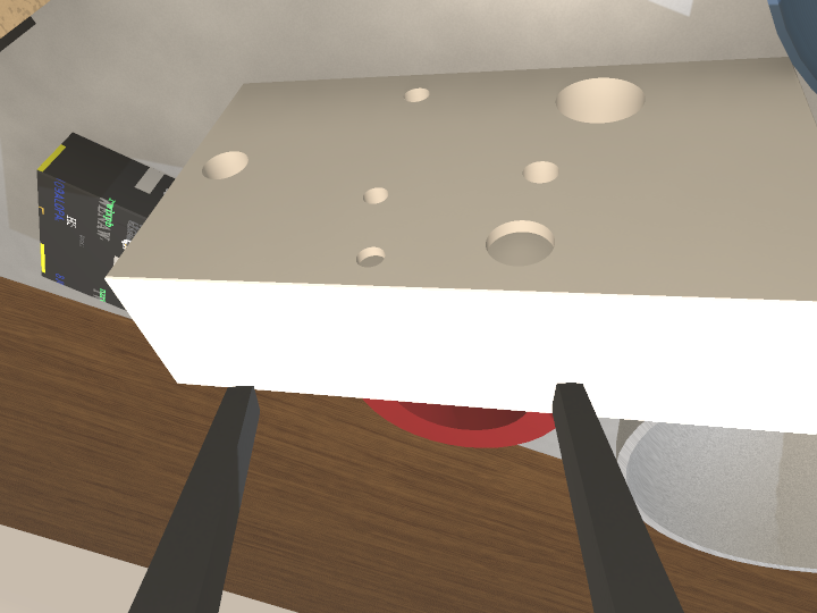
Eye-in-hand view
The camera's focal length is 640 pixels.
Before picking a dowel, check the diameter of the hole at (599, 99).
3.0 cm.
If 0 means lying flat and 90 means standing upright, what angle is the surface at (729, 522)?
82°.
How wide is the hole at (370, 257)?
0.9 cm.
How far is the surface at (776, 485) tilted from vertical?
21°.
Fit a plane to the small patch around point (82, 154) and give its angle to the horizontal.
90°.
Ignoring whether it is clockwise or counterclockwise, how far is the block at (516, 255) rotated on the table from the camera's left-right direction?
9°.
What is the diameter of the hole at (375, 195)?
0.8 cm.
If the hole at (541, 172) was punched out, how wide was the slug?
1.1 cm.
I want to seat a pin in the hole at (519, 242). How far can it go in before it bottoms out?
0.4 cm.
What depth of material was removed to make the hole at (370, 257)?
0.3 cm.
